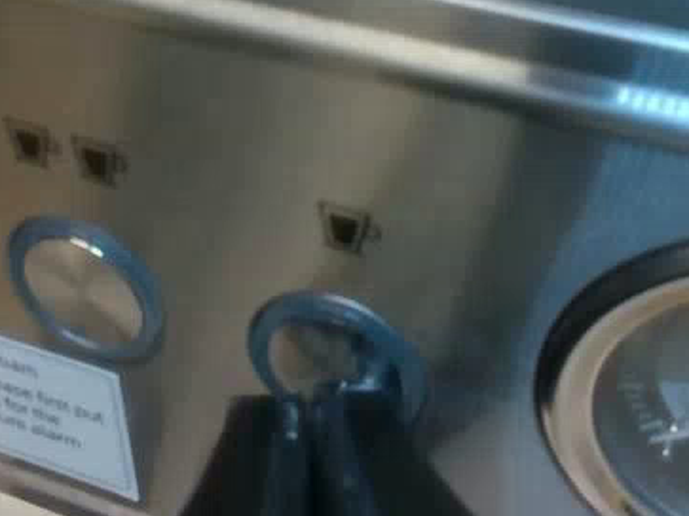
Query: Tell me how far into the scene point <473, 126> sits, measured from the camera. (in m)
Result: Close to 0.098m.
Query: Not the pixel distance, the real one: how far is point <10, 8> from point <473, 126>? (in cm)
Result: 4.5cm
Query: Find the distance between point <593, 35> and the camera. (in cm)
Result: 8.9cm from the camera.
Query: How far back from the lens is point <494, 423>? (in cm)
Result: That's 12.0cm.
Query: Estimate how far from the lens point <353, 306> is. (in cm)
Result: Roughly 11.6cm.
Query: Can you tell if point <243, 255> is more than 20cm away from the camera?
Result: nope
